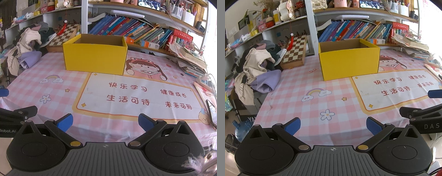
Q: For the spot at pixel (309, 54) and the yellow box at (349, 63), which is farther from the camera?
A: I'd go with the spot at pixel (309, 54).
Q: What's the camera depth reading for the spot at pixel (330, 69), in centimeters?
A: Approximately 37.0 cm.
Q: How much distance separates the camera from the pink checked tabletop at (306, 86), in centimeters?
A: Maybe 38.6 cm.
Q: What distance separates the spot at pixel (260, 106) from the camera, in centimeters?
A: Its depth is about 99.6 cm.
